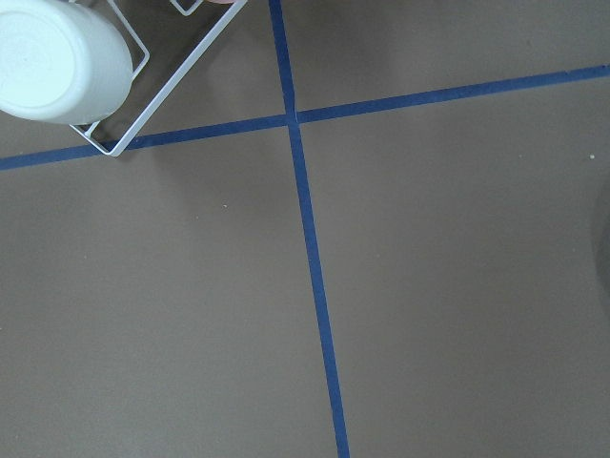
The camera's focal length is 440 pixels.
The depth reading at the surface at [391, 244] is 37.5 cm.
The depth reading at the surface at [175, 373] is 37.8 cm.
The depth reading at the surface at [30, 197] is 36.9 cm.
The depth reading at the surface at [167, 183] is 37.0 cm.
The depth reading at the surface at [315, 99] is 36.8 cm.
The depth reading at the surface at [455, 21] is 36.5 cm.
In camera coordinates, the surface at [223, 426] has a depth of 38.1 cm.
